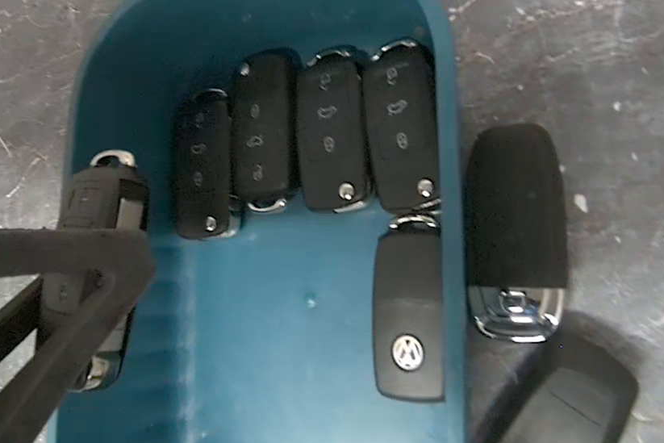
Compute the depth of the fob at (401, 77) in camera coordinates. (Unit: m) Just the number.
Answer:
0.228
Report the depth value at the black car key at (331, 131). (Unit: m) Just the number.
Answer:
0.236
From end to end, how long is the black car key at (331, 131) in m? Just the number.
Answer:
0.069
